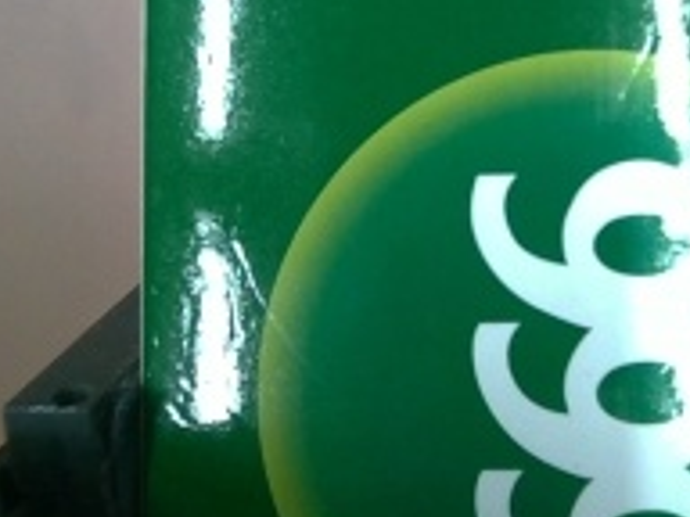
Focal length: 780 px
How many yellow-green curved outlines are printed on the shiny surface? There is one yellow-green curved outline.
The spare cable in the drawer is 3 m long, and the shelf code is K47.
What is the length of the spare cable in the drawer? 3 m
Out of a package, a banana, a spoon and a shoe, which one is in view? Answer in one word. Package
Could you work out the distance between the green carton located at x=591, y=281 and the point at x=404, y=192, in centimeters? About 1.8 cm
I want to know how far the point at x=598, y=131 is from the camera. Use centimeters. About 6.4 cm
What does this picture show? A close-up of a shiny green package with a lighter green-edged circle and large white characters turned on their side, next to a dark object at the left.
